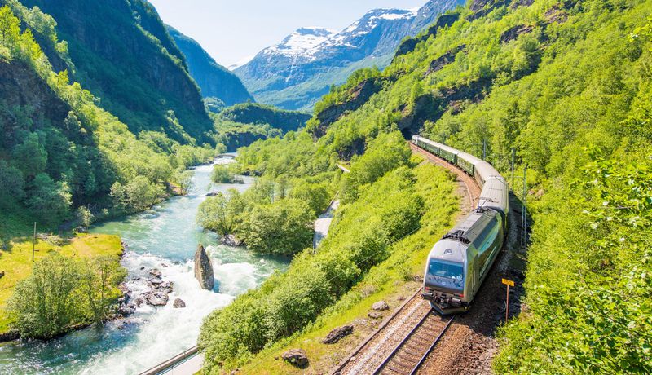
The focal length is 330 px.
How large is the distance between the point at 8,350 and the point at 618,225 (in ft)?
169

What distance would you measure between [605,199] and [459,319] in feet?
43.4

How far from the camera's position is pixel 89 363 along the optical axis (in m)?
30.4

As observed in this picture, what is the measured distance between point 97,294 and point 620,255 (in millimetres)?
47078

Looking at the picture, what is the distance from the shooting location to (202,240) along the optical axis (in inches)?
2512

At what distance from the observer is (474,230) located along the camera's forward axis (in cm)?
2188

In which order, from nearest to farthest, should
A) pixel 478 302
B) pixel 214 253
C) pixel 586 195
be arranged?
pixel 478 302
pixel 586 195
pixel 214 253

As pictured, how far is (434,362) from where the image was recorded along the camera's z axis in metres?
16.2

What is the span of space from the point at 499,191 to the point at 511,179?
847 inches

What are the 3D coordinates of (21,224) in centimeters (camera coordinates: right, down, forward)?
(-5388, 656, 5884)

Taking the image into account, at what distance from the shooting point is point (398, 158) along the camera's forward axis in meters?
70.8

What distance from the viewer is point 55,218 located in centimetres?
6500

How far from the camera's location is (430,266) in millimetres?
19516

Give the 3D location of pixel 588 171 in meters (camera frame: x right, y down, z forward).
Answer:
(6.61, -0.40, 8.36)

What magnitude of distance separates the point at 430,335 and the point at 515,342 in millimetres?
4662

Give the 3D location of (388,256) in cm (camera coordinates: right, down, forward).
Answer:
(656, 725, 3500)

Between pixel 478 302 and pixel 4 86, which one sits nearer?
pixel 478 302

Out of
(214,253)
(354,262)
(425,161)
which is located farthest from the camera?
(425,161)

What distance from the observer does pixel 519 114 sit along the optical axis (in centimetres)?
6394

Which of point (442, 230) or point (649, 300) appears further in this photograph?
point (442, 230)

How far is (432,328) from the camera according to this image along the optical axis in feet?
61.4

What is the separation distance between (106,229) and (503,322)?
244ft

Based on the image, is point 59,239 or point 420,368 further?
point 59,239
